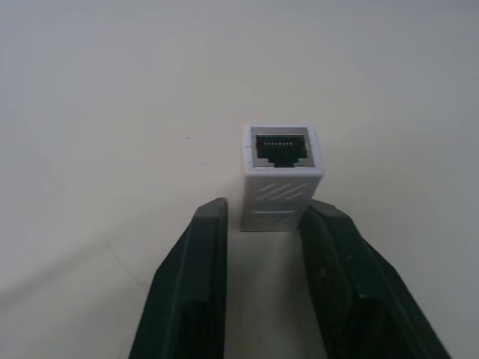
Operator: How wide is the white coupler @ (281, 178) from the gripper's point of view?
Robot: 0.020m.
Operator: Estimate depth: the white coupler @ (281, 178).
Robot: 0.079m.
